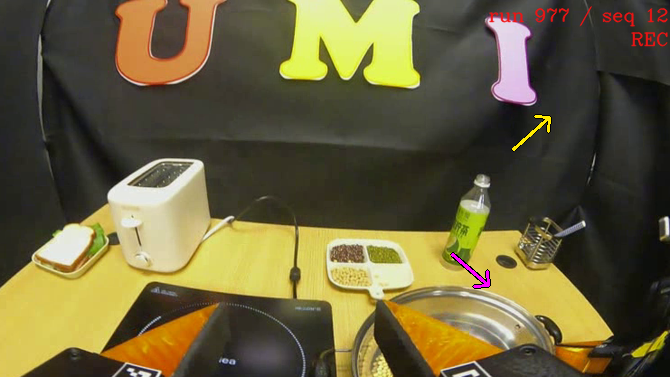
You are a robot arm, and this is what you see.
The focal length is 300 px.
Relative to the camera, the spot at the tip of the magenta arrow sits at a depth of 447mm.
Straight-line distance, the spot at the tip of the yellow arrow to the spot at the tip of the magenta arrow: 595mm.
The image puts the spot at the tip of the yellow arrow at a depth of 656mm.
